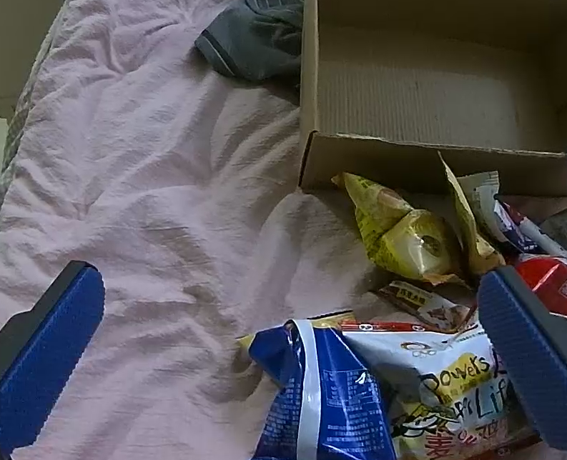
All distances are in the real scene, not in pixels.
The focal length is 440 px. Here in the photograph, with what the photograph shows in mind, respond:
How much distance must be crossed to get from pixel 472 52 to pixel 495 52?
0.03 m

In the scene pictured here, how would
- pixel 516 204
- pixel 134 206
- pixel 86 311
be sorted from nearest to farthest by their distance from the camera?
pixel 86 311 < pixel 134 206 < pixel 516 204

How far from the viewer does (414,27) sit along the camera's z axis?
15.34 inches

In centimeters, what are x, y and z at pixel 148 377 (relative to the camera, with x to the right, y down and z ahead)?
(-8.0, 9.2, 25.0)

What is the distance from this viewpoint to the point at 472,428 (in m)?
0.18

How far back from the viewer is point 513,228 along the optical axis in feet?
0.90

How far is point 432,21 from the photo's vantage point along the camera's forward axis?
14.93 inches

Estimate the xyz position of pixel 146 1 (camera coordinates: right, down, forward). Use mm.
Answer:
(-166, -265, 455)

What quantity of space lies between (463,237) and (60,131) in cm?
34.1

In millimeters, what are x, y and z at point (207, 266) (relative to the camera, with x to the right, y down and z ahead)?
(-50, 25, 288)

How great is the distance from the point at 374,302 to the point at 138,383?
0.516 feet

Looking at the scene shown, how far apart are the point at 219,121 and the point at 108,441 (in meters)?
0.28

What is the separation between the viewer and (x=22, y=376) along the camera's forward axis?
0.07 meters

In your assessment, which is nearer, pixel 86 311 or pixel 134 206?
pixel 86 311

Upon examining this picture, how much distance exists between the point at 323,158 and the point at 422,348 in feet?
0.47

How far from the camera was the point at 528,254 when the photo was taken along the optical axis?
0.27 m

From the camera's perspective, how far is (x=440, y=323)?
10.76 inches

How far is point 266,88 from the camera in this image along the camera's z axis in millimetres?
407

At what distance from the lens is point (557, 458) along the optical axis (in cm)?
21.2

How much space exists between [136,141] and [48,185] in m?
0.09

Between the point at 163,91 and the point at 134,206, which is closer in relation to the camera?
the point at 134,206

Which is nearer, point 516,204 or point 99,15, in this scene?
point 516,204

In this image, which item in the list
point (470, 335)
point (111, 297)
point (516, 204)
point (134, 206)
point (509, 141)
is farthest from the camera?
point (509, 141)
